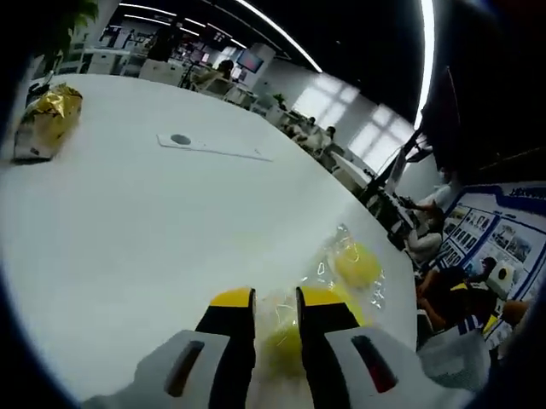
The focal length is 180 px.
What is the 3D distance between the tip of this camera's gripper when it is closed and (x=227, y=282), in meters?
0.056

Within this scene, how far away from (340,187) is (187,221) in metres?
0.666

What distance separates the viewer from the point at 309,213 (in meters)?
0.363

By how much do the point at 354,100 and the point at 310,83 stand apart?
1.567m

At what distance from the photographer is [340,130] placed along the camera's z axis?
15.077 ft

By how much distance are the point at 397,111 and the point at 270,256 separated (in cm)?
542.9

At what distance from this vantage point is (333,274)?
0.250 meters

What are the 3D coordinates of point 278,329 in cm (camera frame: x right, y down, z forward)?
(0.2, 11.6, 14.0)

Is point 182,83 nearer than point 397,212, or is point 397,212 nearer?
point 397,212

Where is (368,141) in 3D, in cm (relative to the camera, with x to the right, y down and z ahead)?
(249.7, -171.5, 421.7)

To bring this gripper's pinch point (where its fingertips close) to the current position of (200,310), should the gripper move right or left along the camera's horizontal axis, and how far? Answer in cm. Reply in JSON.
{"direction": "left", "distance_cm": 5.9}

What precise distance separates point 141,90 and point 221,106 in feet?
1.305

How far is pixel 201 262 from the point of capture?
153mm

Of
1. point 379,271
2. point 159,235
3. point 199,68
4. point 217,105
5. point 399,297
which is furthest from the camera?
point 199,68

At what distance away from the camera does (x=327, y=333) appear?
5.3 cm

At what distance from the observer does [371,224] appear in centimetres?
60.5

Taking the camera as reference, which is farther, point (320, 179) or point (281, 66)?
point (281, 66)

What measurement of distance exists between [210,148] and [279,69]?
6916 millimetres

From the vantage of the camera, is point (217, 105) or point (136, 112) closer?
point (136, 112)

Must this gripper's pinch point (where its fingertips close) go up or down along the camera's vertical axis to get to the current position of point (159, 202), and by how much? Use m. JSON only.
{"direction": "up", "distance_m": 0.053}

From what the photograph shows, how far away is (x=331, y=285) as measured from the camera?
22.8 cm

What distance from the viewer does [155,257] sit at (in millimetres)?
127

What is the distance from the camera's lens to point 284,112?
4034mm

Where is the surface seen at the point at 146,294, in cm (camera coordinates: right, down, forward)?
(-10.0, 6.9, 9.9)

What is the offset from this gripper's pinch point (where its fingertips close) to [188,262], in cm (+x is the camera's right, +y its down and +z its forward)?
(-7.8, 0.2, 2.1)

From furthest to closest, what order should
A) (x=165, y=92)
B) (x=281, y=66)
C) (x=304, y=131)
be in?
1. (x=281, y=66)
2. (x=304, y=131)
3. (x=165, y=92)

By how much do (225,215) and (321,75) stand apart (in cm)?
622.8
